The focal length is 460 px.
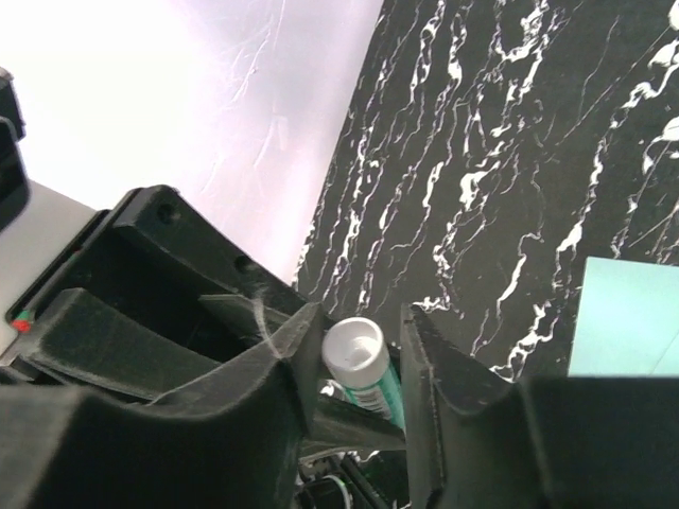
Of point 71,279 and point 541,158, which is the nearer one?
point 71,279

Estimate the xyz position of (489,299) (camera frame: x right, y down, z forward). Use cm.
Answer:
(14.5, 4.4, 43.2)

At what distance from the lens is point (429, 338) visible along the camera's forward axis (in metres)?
0.107

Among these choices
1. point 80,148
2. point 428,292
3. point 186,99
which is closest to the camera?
point 428,292

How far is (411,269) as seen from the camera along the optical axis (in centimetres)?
52.1

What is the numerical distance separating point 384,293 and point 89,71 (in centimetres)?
40.9

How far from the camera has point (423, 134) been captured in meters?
0.530

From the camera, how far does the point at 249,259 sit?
0.594 ft

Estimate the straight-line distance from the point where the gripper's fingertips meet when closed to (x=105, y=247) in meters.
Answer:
0.088

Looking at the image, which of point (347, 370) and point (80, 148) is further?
point (80, 148)

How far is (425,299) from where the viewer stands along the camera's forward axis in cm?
49.8

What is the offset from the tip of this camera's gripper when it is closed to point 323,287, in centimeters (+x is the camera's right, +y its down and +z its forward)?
(-2.8, 2.8, 50.4)

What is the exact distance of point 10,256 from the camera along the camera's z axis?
0.499ft

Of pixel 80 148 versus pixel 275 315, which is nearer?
pixel 275 315

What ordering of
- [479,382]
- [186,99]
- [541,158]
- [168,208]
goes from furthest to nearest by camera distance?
[186,99], [541,158], [168,208], [479,382]

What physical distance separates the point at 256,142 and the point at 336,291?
236 millimetres

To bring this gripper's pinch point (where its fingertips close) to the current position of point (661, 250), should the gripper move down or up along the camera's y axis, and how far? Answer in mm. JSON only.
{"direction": "up", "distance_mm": 22}

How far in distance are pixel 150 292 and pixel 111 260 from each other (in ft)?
0.057

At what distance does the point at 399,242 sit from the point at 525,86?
215 millimetres

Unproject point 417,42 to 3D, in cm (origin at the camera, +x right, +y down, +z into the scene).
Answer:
(9.6, -25.9, 55.7)

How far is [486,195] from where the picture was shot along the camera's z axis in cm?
44.9

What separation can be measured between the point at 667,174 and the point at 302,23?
491mm

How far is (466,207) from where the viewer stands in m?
0.468

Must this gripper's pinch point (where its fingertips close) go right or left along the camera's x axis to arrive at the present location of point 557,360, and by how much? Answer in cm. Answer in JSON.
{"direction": "right", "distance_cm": 17.8}

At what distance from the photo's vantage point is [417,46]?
21.90 inches

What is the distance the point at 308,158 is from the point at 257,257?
6.69 inches

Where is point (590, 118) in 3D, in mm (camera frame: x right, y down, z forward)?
(215, -117, 374)
